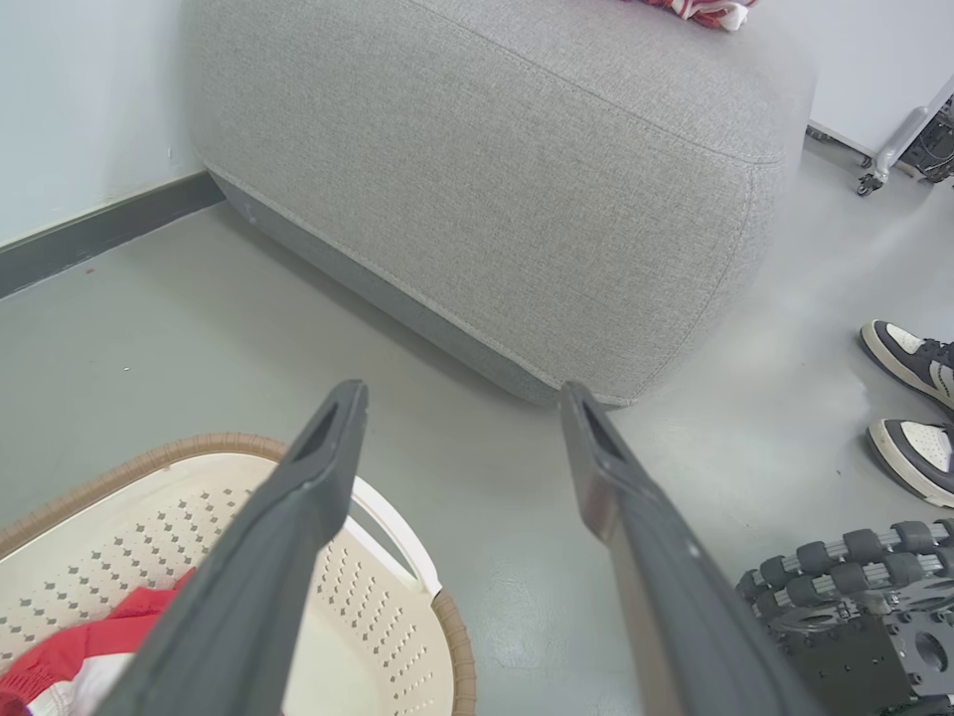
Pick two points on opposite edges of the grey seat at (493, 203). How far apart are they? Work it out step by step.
Actual size ≈ 49.9 cm
Edges: (232, 203), (782, 203)
Apparent size = 782 − 232 = 550 px
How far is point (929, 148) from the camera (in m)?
1.588
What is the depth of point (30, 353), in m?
0.419
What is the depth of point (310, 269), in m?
0.575
